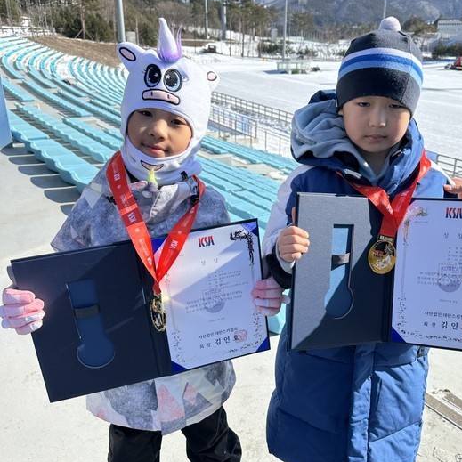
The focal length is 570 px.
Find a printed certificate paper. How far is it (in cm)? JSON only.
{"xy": [452, 274], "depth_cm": 111.7}
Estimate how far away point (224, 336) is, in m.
1.147
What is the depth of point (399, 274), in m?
1.127
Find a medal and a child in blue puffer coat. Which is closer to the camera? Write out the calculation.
Medal: at (143, 234), depth: about 105.6 cm
Child in blue puffer coat: at (352, 381), depth: about 119.3 cm
Compare the depths: 105.6 < 119.3
Closer to the camera: medal
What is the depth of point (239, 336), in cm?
115.6
